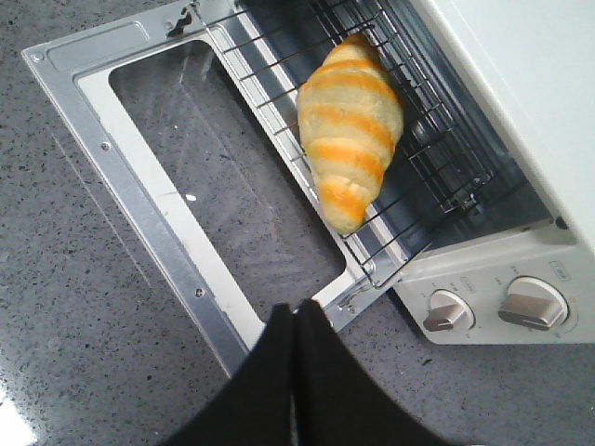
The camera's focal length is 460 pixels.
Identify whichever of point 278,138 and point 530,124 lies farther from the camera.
point 278,138
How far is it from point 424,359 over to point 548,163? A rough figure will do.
0.23 m
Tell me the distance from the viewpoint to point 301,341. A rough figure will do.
0.09 m
